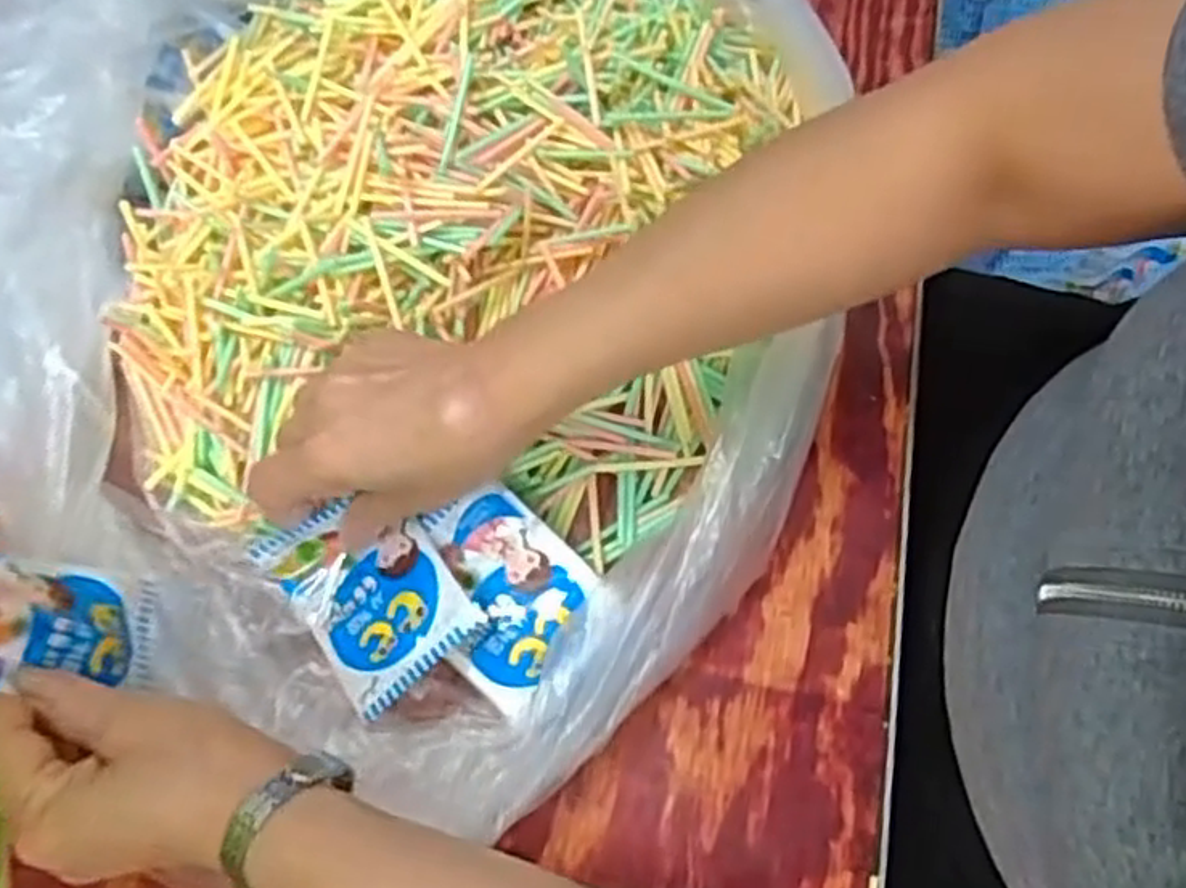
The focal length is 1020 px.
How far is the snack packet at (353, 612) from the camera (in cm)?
45.8
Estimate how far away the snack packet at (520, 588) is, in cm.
46.0
